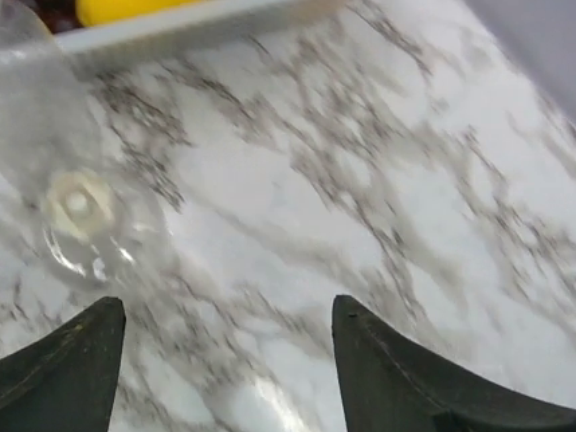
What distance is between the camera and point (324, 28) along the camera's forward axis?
1.575ft

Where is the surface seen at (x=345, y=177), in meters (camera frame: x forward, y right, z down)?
(0.447, 0.047, -0.032)

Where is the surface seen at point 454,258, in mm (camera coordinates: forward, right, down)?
(444, 136, 35)

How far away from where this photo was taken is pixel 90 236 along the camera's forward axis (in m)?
0.392

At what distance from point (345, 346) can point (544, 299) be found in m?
0.376

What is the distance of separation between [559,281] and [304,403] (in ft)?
0.781

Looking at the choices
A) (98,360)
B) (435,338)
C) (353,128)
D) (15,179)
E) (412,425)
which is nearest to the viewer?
(412,425)

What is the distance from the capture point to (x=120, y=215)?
0.402m

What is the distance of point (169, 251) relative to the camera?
408mm

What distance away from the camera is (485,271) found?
445 mm

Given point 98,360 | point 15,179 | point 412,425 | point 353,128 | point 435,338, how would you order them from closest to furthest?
1. point 412,425
2. point 98,360
3. point 15,179
4. point 435,338
5. point 353,128

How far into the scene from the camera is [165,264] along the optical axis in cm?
40.5

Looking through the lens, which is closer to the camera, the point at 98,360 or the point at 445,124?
the point at 98,360

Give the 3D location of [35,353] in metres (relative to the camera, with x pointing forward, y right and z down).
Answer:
(0.097, -0.049, 0.026)

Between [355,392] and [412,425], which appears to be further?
[355,392]

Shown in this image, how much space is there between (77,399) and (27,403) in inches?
0.96

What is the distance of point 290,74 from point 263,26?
0.046 metres

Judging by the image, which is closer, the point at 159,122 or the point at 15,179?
the point at 15,179

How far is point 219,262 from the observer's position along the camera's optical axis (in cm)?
41.2

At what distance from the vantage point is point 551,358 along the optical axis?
17.11 inches

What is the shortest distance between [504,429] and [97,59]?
41.1cm

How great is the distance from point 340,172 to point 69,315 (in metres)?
0.245

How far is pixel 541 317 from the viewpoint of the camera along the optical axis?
443 millimetres
